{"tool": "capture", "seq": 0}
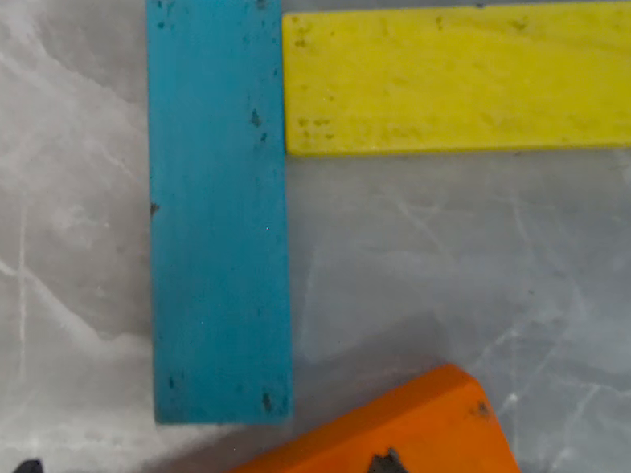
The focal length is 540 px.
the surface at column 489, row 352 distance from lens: 141 mm.
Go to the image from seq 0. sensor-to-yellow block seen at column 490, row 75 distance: 123 mm.
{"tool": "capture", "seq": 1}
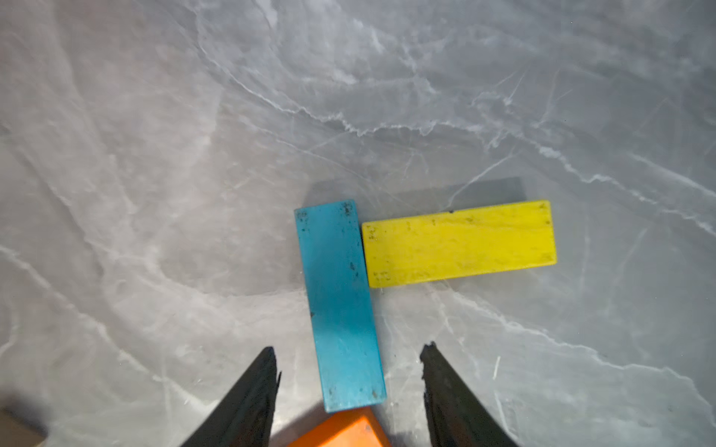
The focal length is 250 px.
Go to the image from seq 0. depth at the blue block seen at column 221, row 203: 116 mm.
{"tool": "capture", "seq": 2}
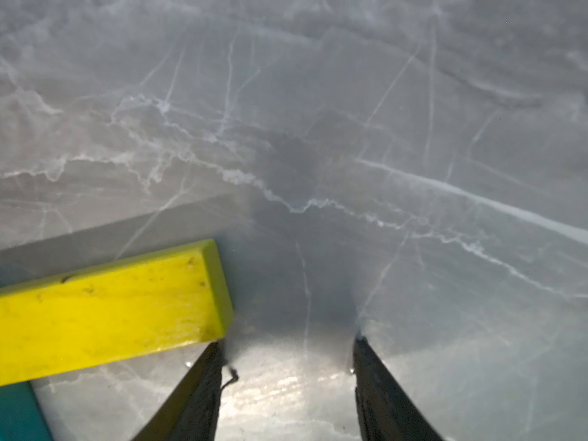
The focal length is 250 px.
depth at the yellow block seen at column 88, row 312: 80 mm.
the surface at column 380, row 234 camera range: 92 mm.
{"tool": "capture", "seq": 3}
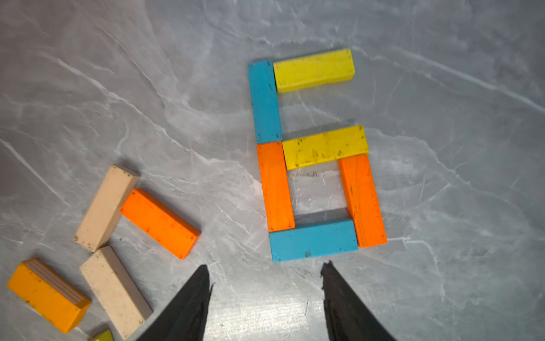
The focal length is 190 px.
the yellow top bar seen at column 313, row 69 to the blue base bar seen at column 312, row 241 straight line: 180 mm.
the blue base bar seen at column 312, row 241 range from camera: 204 mm.
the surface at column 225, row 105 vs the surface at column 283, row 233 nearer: The surface at column 283, row 233.
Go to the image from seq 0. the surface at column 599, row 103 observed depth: 128 mm.
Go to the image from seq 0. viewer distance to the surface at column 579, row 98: 127 mm.
